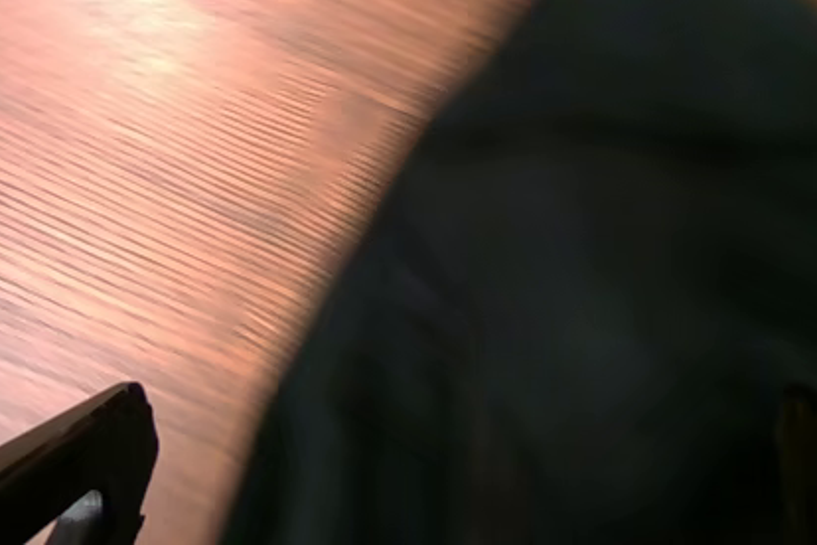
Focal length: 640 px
How far should I advance the hand so its fingertips are level with the black fabric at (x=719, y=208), in cm?
10.4
What lateral offset do the fingertips have to make up to be aligned with the black fabric, in cm? Positive means right.
7.8
